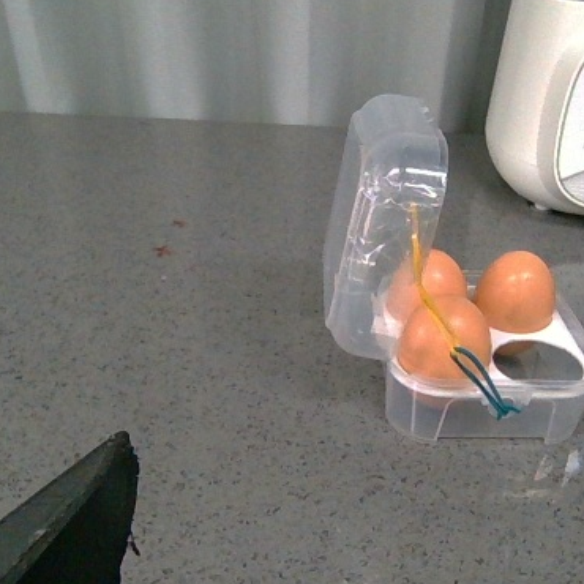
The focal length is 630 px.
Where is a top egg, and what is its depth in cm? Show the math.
Location: (515, 294)
Edge pixels: (475, 292), (554, 292)
Span in the image = 554 - 475 = 79 px
Actual span ≈ 3.9 cm
Distance from the camera = focal length · actual span / span in the image = 630 · 3.9 / 79 = 31.1 cm
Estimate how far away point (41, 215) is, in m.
0.49
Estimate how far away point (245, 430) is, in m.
0.29
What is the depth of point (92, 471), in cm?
8.7
